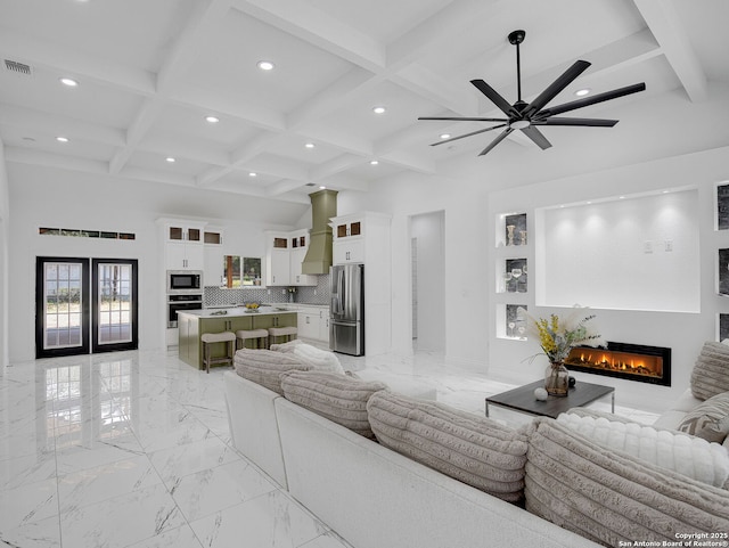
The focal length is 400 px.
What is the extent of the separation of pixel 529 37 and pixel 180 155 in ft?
15.9

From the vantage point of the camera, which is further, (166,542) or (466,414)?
(166,542)

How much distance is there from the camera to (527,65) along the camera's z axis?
3803 millimetres

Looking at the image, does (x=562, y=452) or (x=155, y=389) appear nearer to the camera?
(x=562, y=452)

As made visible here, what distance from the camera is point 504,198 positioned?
18.5 feet

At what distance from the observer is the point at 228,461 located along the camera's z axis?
3.05 m

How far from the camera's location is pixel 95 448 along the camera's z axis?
11.0 ft

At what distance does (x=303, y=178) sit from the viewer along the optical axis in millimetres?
7316

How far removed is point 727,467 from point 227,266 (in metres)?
9.23

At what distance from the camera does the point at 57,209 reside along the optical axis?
7281mm

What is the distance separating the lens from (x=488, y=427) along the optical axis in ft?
4.94

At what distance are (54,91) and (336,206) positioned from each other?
5477mm

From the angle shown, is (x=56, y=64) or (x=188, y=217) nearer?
(x=56, y=64)

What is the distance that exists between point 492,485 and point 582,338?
248cm

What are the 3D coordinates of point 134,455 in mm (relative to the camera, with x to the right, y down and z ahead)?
(-1832, 1446, 3199)

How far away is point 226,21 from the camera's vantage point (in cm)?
312

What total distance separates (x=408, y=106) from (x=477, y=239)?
2.40 m

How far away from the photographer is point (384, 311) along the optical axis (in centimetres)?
767

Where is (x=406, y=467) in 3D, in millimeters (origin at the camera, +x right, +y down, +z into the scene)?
(165, 769, 1592)

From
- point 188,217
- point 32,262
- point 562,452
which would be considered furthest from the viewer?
point 188,217

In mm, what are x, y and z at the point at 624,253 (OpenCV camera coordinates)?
(3108, -245, 4785)

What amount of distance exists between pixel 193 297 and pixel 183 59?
604 cm

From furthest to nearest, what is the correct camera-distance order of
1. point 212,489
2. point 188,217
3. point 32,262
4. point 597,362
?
point 188,217 > point 32,262 > point 597,362 > point 212,489
